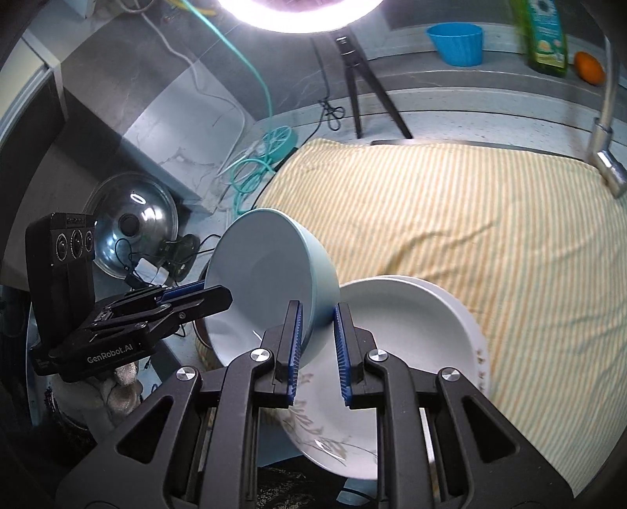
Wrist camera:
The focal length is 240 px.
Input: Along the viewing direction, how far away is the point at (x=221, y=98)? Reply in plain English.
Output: The depth of the point at (x=221, y=98) is 54.7 cm.
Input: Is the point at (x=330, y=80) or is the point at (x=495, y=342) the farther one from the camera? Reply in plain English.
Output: Of the point at (x=330, y=80) and the point at (x=495, y=342), the one with the larger depth is the point at (x=330, y=80).
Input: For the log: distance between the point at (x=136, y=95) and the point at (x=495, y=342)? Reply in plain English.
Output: The point at (x=136, y=95) and the point at (x=495, y=342) are 76.5 cm apart.
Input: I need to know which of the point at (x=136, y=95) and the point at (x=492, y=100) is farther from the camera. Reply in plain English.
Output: Given the point at (x=136, y=95) and the point at (x=492, y=100), the farther one from the lens is the point at (x=136, y=95).
